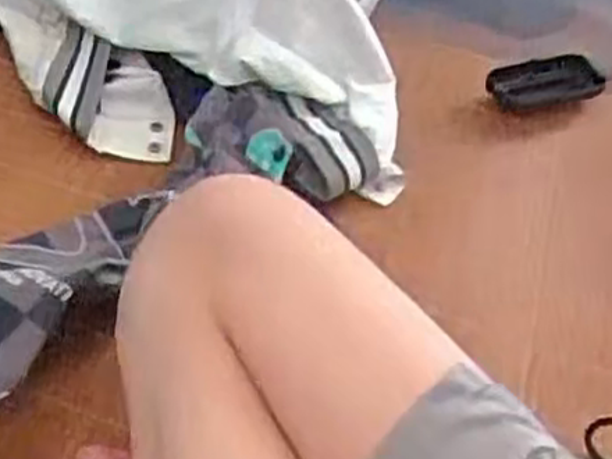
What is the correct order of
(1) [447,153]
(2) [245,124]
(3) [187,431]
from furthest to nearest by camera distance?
(1) [447,153], (2) [245,124], (3) [187,431]

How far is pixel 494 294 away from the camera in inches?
30.66

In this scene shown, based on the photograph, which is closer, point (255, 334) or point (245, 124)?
point (255, 334)

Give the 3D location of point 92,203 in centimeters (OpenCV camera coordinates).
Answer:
(-17.6, -2.1, 76.5)

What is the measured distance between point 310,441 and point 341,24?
47.7cm

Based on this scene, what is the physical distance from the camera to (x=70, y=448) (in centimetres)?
55.2

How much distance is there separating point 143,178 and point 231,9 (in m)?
0.177

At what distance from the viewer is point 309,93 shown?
2.715 feet

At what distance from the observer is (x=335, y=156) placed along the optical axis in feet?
2.614

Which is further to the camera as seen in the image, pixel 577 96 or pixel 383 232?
pixel 577 96

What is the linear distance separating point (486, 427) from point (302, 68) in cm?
43.2

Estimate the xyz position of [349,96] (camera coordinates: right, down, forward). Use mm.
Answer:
(38, -117, 832)

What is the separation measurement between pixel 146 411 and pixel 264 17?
45.4cm

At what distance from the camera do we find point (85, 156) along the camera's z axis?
772mm

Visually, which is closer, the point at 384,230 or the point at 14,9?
the point at 384,230

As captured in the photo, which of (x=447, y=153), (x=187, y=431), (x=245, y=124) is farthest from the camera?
(x=447, y=153)

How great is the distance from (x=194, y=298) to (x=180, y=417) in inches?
2.43

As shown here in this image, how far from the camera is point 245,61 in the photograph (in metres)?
0.819

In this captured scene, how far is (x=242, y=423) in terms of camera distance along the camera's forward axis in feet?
1.626

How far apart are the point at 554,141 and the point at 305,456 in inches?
19.54

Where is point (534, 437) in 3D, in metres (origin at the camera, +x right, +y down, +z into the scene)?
(0.113, 0.103, 0.493)

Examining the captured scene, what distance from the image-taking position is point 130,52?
2.776 feet

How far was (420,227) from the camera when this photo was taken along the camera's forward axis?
789mm
